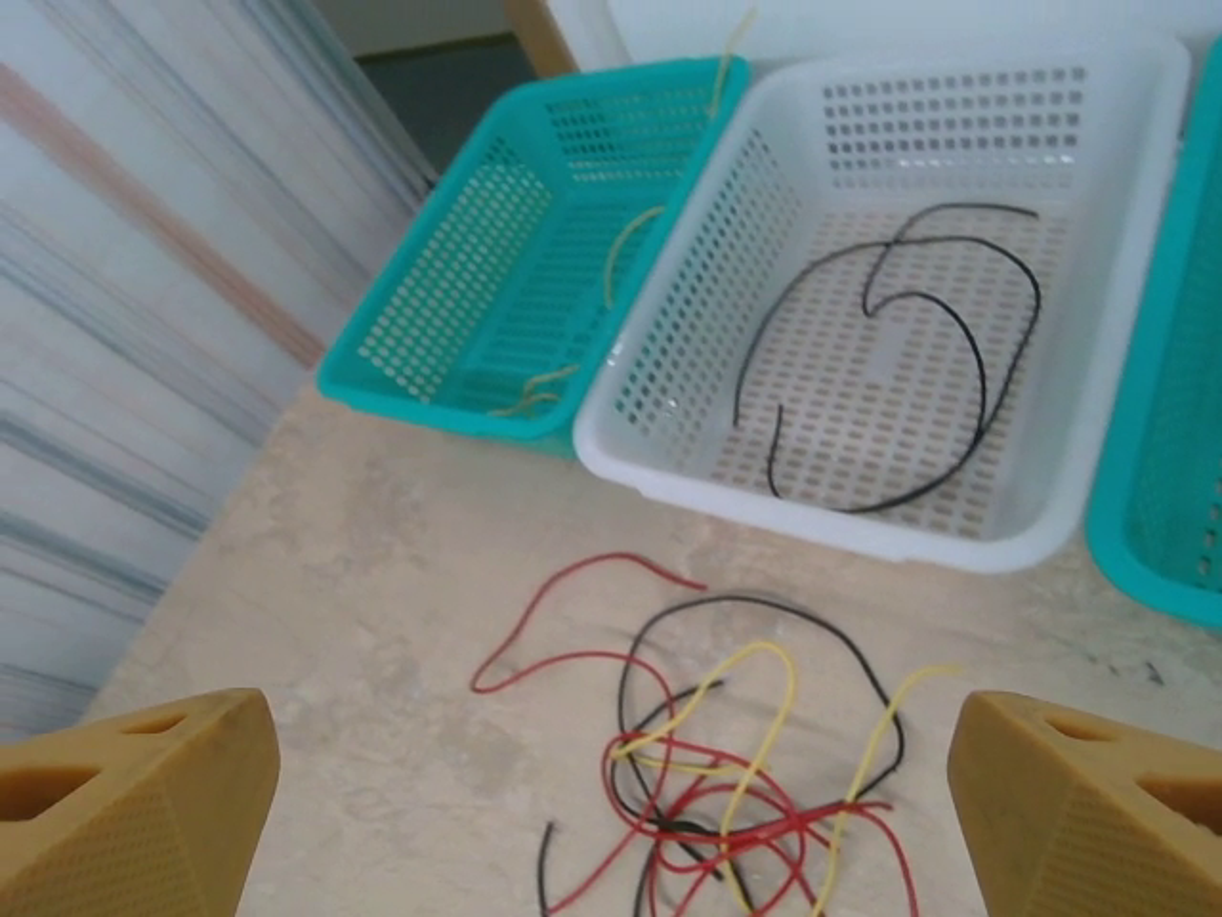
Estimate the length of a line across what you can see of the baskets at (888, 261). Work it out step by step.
Actual size ~ 27.4 cm
Edge pixels: (683, 206), (1133, 327)
Apparent size = sqrt((1133 - 683)**2 + (327 - 206)**2) = 466 px
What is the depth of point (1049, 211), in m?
0.506
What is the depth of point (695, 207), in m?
0.508
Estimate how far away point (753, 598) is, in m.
0.451
